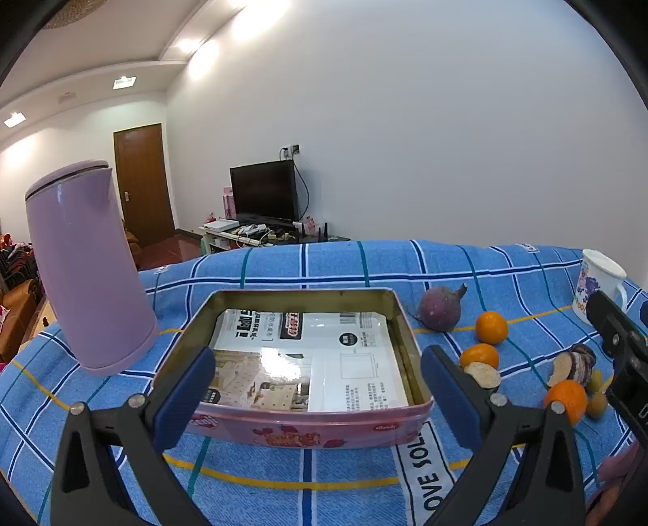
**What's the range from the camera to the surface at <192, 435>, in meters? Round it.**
Around 0.15 meters.

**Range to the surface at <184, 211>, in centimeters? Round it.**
About 338 centimeters from the camera.

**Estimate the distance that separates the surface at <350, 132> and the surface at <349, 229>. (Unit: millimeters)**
Around 637 millimeters, point to point.

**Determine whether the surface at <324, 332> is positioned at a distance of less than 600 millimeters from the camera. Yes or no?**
Yes

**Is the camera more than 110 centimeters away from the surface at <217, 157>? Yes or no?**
Yes

